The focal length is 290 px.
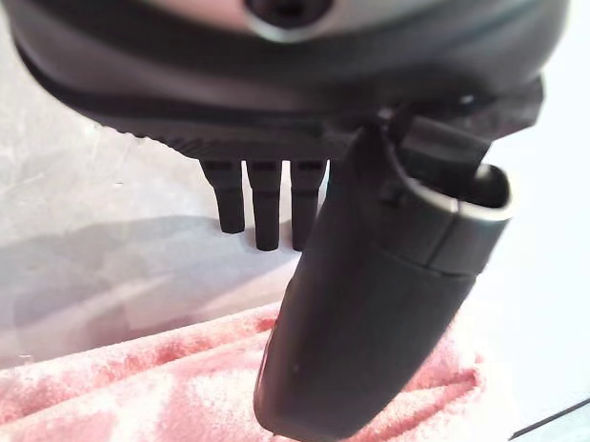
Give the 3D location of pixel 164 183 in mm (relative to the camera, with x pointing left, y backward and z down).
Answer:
(84, -185, -24)

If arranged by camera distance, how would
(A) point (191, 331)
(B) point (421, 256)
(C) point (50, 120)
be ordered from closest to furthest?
(B) point (421, 256)
(A) point (191, 331)
(C) point (50, 120)

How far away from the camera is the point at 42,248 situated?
0.543 ft

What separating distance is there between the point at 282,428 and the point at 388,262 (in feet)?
0.177

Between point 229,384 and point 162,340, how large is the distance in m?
0.036

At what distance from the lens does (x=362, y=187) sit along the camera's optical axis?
0.052 meters

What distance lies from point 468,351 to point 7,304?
248mm

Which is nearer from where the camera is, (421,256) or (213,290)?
(421,256)

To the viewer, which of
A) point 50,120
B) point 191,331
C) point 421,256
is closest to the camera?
point 421,256

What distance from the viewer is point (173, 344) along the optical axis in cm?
12.9

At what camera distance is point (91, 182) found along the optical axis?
0.177 metres

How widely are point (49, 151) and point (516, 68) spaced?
0.226 metres

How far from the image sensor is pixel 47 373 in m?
0.115

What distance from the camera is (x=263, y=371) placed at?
78 mm

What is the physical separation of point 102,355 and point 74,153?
0.127m

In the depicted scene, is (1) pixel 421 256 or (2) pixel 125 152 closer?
(1) pixel 421 256

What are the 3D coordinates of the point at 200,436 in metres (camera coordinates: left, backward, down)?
(0.040, -0.117, 0.091)

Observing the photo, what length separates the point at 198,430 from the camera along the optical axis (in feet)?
0.387

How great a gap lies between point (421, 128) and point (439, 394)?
0.134 meters

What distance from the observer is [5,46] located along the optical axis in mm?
162

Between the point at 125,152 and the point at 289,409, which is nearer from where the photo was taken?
the point at 289,409

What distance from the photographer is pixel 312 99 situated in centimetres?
5.3

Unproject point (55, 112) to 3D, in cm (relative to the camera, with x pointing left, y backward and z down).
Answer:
(14.4, -17.3, -6.5)
